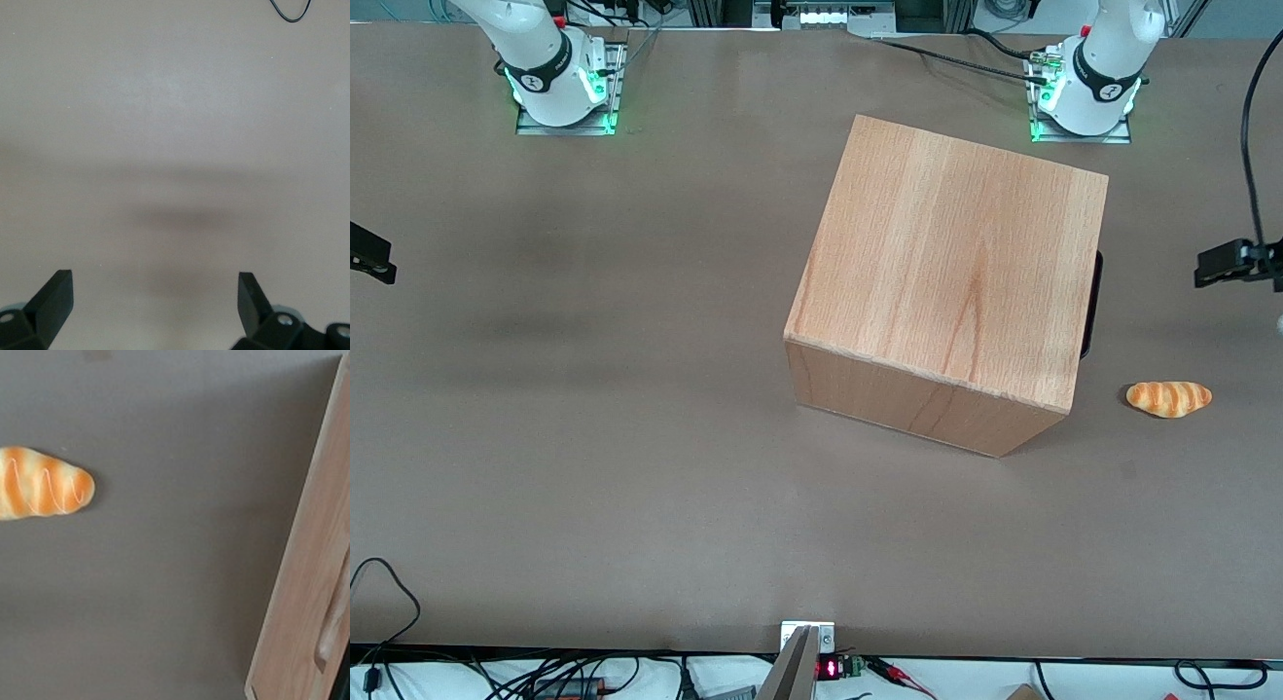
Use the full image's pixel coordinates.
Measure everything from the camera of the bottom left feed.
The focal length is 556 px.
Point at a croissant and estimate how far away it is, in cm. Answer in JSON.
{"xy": [16, 483], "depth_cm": 47.0}
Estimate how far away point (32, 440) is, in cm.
49.5
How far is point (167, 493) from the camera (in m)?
0.515
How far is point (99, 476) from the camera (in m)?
0.507
